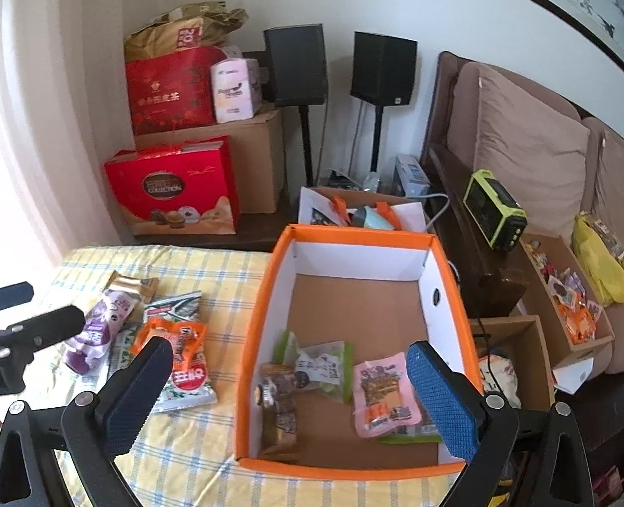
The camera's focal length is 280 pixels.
How far is point (341,156) located from point (237,449) (centimeters)? Digits only.
=> 99.5
Between point (134,50) and point (191,284), what's the distance (centimeters)? Digits only.
=> 62.5
Estimate the camera's range to point (429,112). (in centimeters) Digits only.
=> 85.0
